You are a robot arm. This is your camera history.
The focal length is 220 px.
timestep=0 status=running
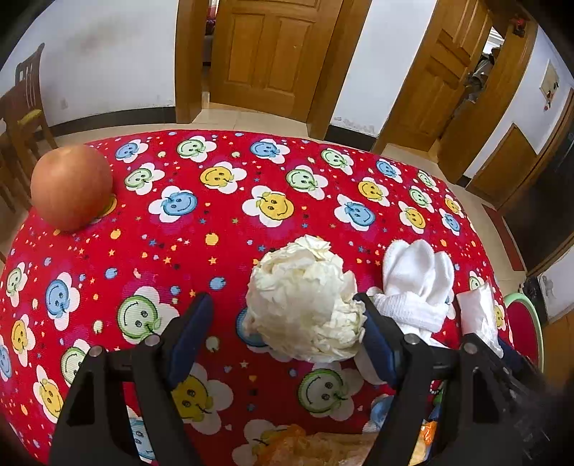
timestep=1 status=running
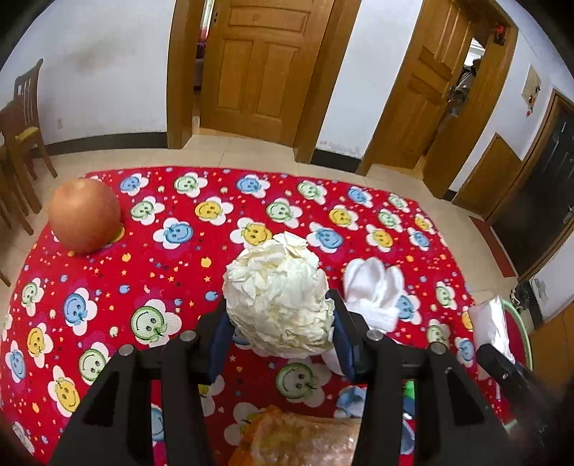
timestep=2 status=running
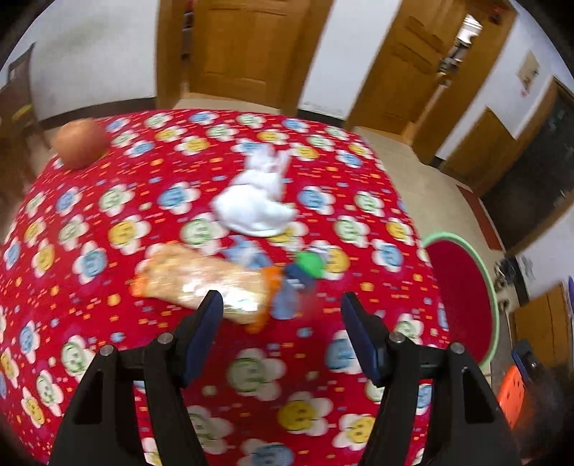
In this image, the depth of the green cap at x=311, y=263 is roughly 17.6 cm.
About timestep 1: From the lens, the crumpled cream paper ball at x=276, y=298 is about 8.7 cm away.
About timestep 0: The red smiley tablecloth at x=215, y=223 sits 14.7 cm from the camera.
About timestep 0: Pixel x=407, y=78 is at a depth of 89.9 cm.
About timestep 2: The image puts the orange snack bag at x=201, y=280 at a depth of 14.1 cm.
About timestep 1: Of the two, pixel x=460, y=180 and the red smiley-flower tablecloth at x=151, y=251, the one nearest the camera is the red smiley-flower tablecloth at x=151, y=251.
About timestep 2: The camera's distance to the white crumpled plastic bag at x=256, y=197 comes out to 17.7 cm.
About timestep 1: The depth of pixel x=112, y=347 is 10.6 cm.
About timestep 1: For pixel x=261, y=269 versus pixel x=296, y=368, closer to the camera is pixel x=261, y=269.
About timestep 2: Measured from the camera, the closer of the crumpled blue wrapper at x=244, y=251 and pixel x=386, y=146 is the crumpled blue wrapper at x=244, y=251.
